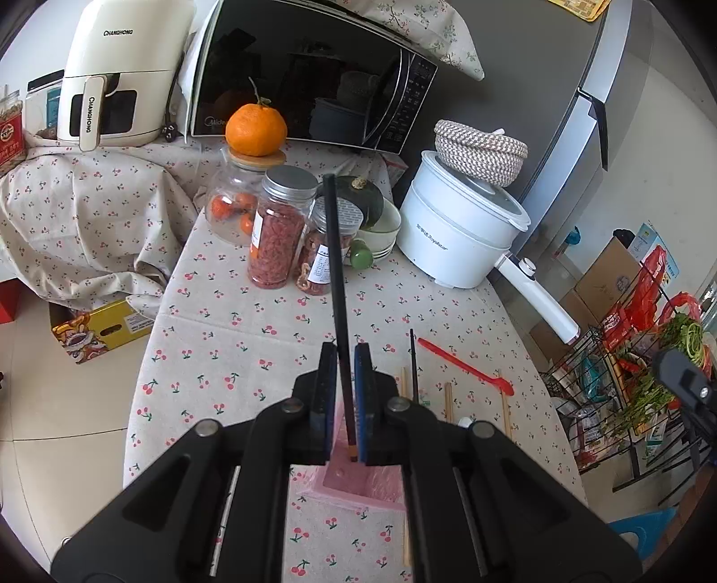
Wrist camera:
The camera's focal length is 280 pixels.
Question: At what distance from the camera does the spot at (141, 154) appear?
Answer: I'd say 32.4cm.

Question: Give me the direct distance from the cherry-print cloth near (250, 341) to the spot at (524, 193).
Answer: Estimated: 62.8cm.

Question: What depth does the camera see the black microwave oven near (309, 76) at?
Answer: 35.7cm or so.

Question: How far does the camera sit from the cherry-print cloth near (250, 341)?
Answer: 28.3cm from the camera.

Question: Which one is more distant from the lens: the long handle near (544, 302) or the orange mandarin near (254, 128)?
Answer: My answer is the long handle.

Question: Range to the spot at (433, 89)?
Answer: Somewhere near 63.4cm.

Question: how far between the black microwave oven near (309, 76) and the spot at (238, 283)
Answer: They're about 34.9cm apart.

